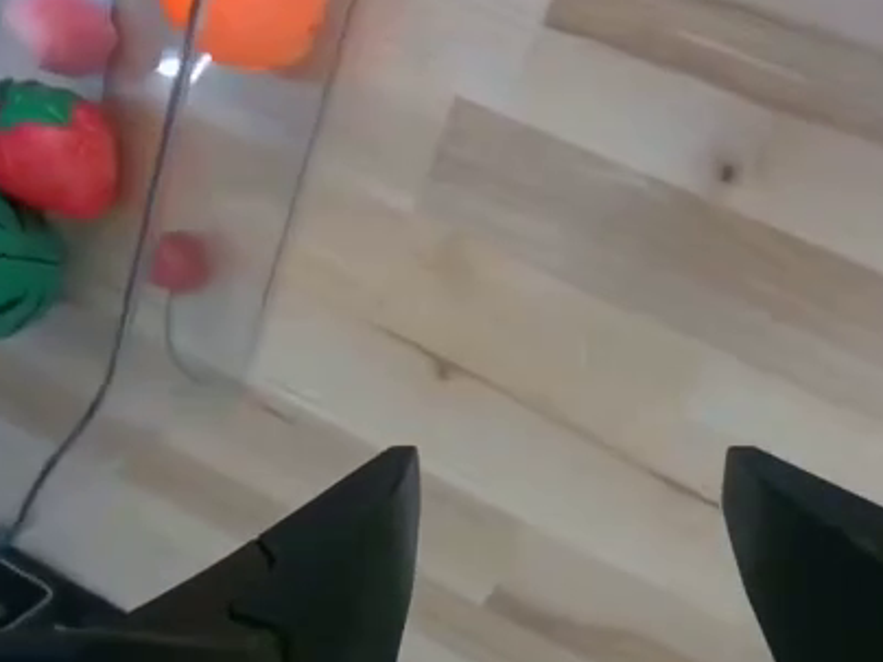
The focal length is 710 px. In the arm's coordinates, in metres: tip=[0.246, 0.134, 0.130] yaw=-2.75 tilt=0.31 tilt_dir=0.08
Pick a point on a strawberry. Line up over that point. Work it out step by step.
Strawberry: at (38, 132)
Where the gripper would land: (673, 306)
Offset right in the image ≈ -0.206 m
Offset up in the image ≈ 0.056 m
Image right, in the arm's axes = (cos(yaw), sin(yaw)) = (cos(-2.75), sin(-2.75)) = (-0.924, -0.382)
Image up, in the arm's axes = (-sin(yaw), cos(yaw)) = (0.382, -0.924)
Move = offset right × image right + offset up × image up = -0.206 × (-0.924, -0.382) + 0.056 × (0.382, -0.924) = (0.212, 0.027) m
New position = tip + move = (0.246, 0.134) + (0.212, 0.027) = (0.458, 0.161) m
Length of the move = √(0.212² + 0.027²) = 0.214 m
Lined up before the move (within 0.02 m)? 0.214 ≥ 0.02, so no
